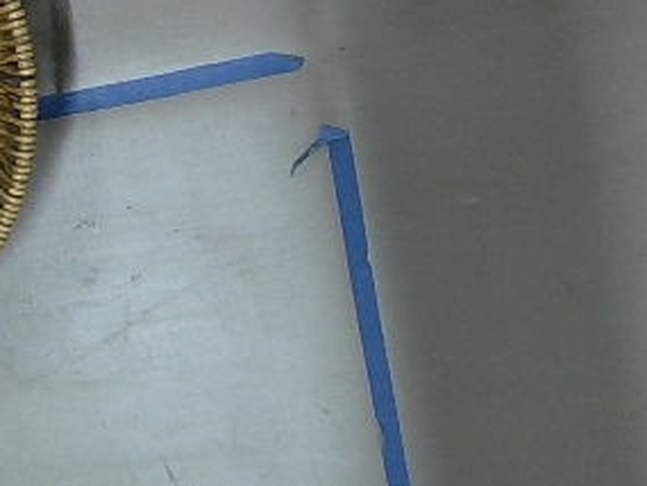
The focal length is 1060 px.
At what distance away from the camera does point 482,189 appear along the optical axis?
460mm

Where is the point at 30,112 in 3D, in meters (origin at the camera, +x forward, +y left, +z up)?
(0.405, 0.114, 0.051)

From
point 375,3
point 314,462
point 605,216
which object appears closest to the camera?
point 375,3

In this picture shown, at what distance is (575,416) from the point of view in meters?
0.493

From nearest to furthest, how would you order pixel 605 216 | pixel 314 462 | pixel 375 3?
pixel 375 3
pixel 605 216
pixel 314 462

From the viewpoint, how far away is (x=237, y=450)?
496mm

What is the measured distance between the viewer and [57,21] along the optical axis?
1.424 ft

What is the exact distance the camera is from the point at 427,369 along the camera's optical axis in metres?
0.485

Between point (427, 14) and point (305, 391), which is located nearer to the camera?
point (427, 14)

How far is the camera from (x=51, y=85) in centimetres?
44.3

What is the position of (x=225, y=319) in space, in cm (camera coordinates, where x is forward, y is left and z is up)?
(47.6, 4.4, -3.4)

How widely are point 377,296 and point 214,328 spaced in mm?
74

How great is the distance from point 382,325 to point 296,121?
0.100m

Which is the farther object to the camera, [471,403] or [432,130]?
[471,403]

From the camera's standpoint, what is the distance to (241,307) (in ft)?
1.557

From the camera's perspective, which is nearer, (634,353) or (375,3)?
(375,3)

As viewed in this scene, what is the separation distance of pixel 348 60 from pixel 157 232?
11.2cm

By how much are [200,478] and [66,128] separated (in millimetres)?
176

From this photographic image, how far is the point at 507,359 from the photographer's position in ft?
1.587

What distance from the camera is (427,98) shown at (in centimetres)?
44.7

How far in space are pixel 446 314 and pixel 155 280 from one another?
129 mm

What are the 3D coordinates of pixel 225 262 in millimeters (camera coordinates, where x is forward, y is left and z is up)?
(468, 43, -9)

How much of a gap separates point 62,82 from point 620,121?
235mm
